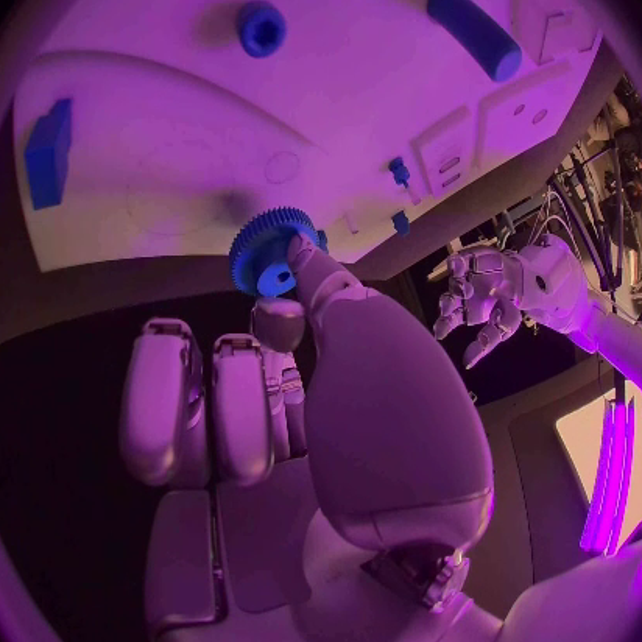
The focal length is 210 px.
Okay, pixel (162, 172) versus pixel (416, 234): which one's closer to the camera?
Pixel (162, 172) is closer to the camera.
Based on this photo, what's the distance between pixel (486, 183) and pixel (184, 130)? Use centimetres.
Roughly 38.5 cm in a straight line.
the depth at pixel (197, 126)? Use centimetres.
Estimated at 6.9 cm.
At what distance from the camera does pixel (184, 130) appear? Use centimetres.
Looks like 6.7 cm.
From where the camera sits, does pixel (388, 197) lie nearer than pixel (486, 183)? Answer yes or no.
yes
